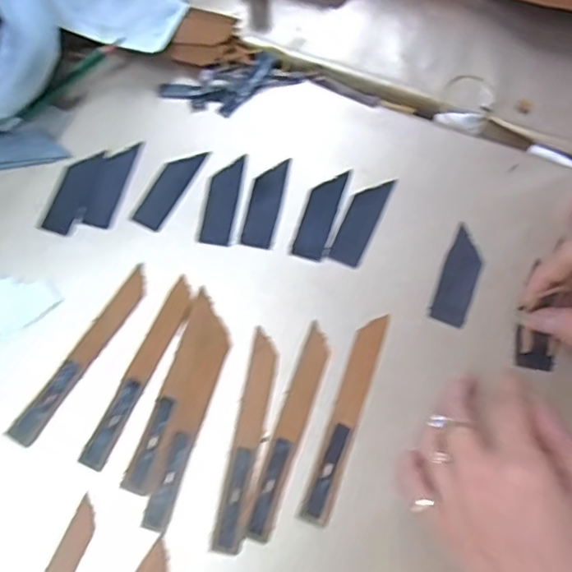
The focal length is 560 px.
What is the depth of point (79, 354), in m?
0.348
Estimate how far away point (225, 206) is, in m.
0.374
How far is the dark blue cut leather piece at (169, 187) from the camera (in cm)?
38.1
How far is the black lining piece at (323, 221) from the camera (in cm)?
37.2
